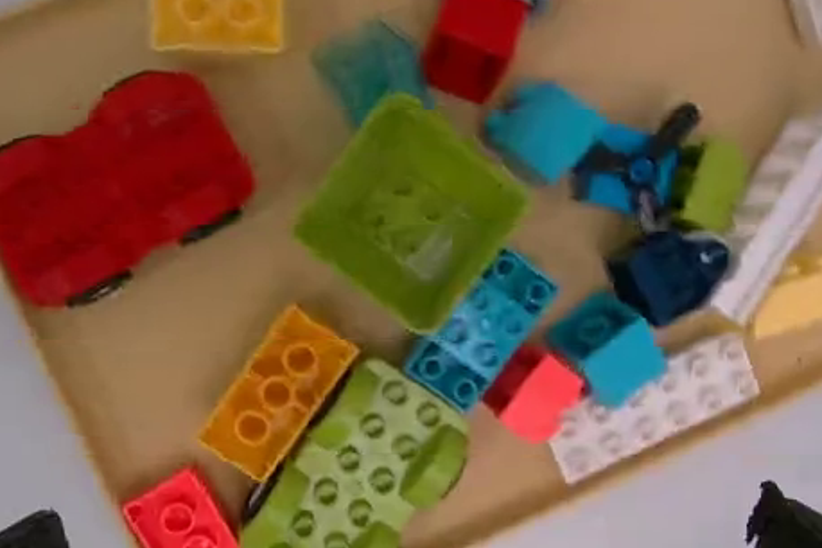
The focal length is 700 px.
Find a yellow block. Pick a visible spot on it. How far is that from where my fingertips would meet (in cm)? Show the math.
Where the fingertips would meet: at (414, 543), depth ≈ 9.5 cm
Yellow block: at (218, 8), depth ≈ 25.8 cm
Forward = object depth - fingertip depth = 25.8 - 9.5 = 16.3 cm
Right of the fingertips ≈ -7.2 cm
Down from the fingertips ≈ -13.8 cm
Straight-line distance = sqrt(forward^2 + right^2 + down^2) = sqrt(16.3^2 + (-7.2)^2 + (-13.8)^2) = 22.5 cm
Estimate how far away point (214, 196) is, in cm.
25.5
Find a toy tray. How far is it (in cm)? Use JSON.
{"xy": [146, 372], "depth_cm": 28.6}
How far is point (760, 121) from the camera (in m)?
0.31
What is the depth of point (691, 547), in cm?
32.3
